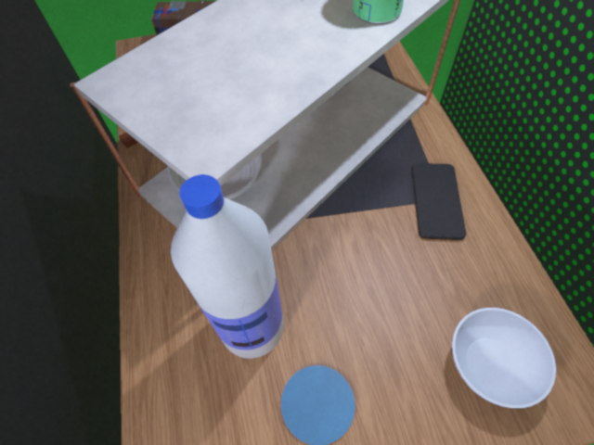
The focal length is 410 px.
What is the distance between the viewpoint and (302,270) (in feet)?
1.99

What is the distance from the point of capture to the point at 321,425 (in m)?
0.49

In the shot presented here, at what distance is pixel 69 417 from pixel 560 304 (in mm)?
727

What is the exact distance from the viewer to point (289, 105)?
1.535 ft

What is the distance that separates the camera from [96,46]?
7.504ft

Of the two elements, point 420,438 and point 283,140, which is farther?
point 283,140

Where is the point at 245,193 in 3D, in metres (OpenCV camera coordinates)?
(-0.084, -0.048, 0.668)

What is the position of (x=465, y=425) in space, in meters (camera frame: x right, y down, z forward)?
(0.202, 0.243, 0.492)

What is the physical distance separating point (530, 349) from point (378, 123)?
1.419 feet

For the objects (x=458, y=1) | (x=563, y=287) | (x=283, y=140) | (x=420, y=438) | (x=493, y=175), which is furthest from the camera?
(x=493, y=175)

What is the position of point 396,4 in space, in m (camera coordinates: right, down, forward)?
(0.128, -0.279, 0.525)

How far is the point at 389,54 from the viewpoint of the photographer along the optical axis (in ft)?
2.85

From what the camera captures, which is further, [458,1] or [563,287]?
[563,287]

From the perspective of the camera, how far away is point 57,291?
0.66m

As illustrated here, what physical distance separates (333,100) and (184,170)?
0.44 metres

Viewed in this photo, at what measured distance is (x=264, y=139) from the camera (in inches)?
17.35

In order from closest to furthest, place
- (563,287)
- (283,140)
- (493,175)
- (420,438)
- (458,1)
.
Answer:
(420,438) → (458,1) → (283,140) → (563,287) → (493,175)

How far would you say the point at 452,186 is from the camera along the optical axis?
0.67 meters

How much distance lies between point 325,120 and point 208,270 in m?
0.49

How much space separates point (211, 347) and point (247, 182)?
0.859 ft

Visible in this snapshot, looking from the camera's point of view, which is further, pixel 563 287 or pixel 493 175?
pixel 493 175

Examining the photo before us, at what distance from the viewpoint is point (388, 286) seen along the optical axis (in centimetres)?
58.9

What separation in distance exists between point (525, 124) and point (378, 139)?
0.50 m
